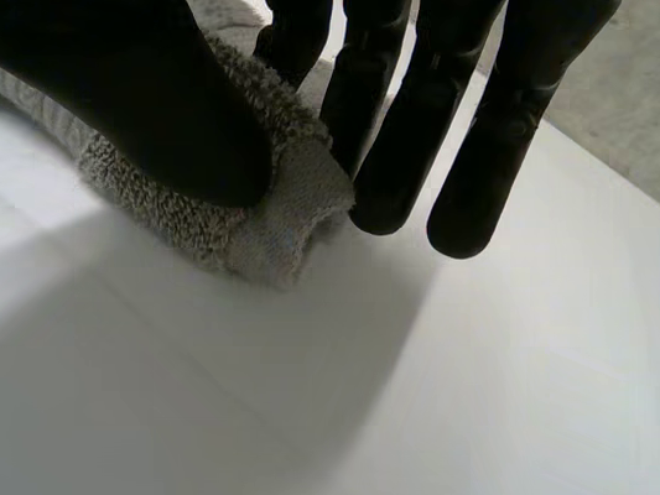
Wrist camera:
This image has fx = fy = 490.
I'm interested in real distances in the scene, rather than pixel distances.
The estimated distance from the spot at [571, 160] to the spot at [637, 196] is 9.4 cm.
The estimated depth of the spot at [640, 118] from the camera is 52.4 cm.
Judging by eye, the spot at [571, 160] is 49.0 cm from the camera.
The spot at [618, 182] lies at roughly 52.1 cm from the camera.
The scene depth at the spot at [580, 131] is 55.1 cm.
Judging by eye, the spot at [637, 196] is 52.1 cm from the camera.
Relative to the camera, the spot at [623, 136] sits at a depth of 53.7 cm.
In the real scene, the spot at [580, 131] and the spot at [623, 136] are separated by 4.3 cm, point to point.
